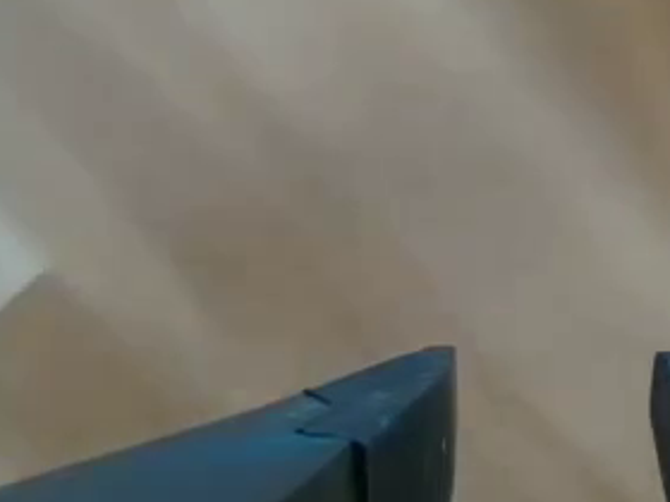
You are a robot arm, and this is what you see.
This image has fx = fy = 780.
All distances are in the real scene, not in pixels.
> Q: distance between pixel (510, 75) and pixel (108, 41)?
Measured point to point, pixel (510, 75) and pixel (108, 41) are 7.9cm apart.
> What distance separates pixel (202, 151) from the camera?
The camera sees pixel (202, 151) at a depth of 15.9cm.
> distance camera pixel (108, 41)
The depth of pixel (108, 41) is 15.7cm.
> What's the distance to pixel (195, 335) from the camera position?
Pixel (195, 335) sits 16.0cm from the camera.
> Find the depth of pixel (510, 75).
Pixel (510, 75) lies at roughly 16.2cm from the camera.
